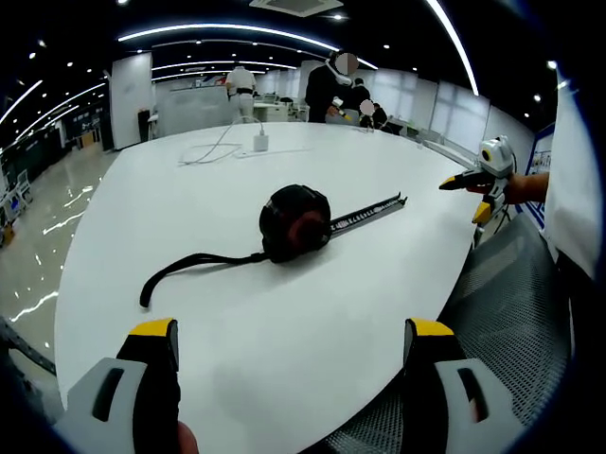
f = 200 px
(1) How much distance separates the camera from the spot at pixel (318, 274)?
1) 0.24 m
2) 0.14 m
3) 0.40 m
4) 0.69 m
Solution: 1
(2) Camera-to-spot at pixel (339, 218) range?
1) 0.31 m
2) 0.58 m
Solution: 1
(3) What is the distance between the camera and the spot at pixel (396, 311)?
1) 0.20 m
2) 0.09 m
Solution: 1
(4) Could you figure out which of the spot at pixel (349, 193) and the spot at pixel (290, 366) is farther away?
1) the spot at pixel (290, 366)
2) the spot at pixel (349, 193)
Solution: 2
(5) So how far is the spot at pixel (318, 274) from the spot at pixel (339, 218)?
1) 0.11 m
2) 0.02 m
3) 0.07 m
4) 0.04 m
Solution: 1
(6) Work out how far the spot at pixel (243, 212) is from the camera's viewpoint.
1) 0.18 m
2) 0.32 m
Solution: 2
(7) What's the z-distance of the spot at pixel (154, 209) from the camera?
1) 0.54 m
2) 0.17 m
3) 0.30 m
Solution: 3
